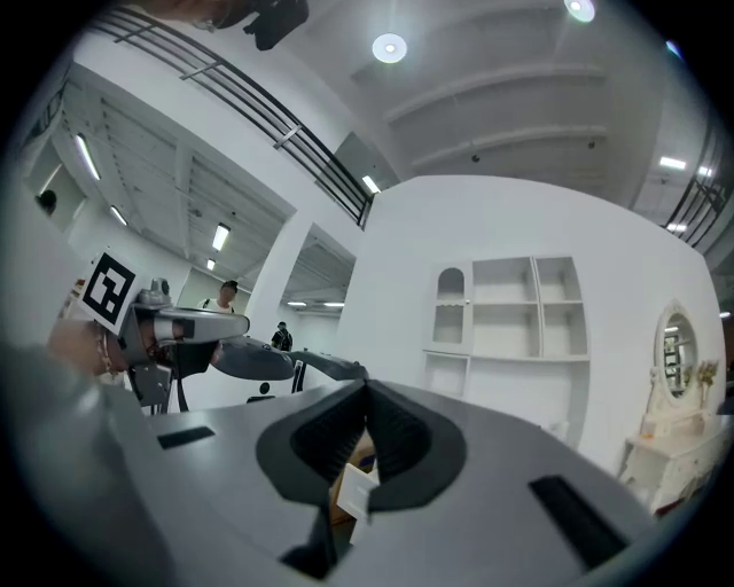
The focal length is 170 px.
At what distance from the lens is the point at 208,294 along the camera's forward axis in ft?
14.444

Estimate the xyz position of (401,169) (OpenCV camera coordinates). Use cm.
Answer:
(82.8, -322.2, 382.2)

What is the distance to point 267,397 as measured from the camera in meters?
0.626

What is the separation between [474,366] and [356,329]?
45.62 inches

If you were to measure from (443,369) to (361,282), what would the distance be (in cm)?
128.4

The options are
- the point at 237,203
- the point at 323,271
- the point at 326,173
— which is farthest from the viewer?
the point at 323,271

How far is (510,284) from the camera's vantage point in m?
1.095

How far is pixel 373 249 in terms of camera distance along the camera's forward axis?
84.93 inches

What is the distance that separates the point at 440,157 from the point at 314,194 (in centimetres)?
404.5

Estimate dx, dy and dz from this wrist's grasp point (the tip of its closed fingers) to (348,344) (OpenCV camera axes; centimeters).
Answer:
(-22.1, 47.5, 168.1)

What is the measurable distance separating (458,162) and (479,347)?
4.944 meters

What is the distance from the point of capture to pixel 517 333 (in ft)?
3.126

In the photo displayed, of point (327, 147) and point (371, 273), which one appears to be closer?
point (371, 273)

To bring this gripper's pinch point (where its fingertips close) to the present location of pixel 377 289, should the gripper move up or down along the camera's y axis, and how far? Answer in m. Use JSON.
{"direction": "up", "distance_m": 0.110}

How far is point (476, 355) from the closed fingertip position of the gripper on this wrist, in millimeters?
1035

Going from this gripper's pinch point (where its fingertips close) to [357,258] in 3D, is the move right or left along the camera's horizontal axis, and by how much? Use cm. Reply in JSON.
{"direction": "left", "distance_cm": 15.9}

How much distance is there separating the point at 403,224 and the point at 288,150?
5.859 ft

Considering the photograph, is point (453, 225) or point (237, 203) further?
point (237, 203)

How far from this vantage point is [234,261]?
3.621 m

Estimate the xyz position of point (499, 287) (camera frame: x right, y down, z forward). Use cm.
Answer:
(99.2, -5.9, 114.3)

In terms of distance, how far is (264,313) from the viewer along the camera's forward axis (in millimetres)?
1331

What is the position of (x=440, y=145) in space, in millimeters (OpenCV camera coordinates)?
(1848, -3888, 3465)

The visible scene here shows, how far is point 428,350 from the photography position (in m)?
1.038

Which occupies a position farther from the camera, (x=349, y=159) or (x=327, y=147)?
(x=349, y=159)

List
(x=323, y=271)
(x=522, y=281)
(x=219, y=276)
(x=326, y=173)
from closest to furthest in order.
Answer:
(x=522, y=281) < (x=326, y=173) < (x=323, y=271) < (x=219, y=276)

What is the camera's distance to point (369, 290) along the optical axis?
1904mm

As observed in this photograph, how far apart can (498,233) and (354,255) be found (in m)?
1.662
